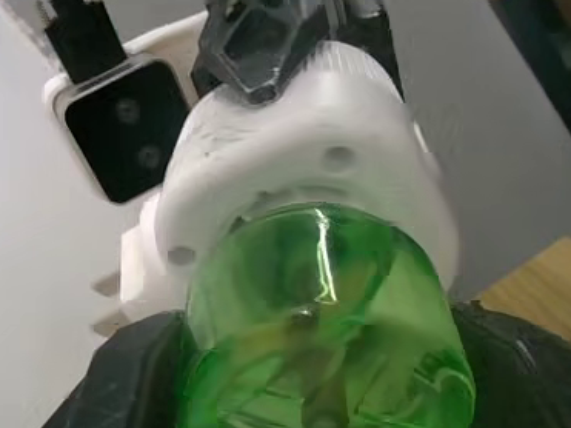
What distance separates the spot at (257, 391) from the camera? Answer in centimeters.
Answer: 8.0 cm from the camera.
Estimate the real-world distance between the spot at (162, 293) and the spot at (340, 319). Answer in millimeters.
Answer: Best guess: 57 mm.
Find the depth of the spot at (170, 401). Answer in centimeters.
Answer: I'd say 8.0 cm.
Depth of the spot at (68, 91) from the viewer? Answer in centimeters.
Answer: About 19.8 cm from the camera.
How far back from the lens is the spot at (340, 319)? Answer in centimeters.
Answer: Around 7.6 cm.
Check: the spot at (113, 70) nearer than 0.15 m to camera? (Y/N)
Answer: N.
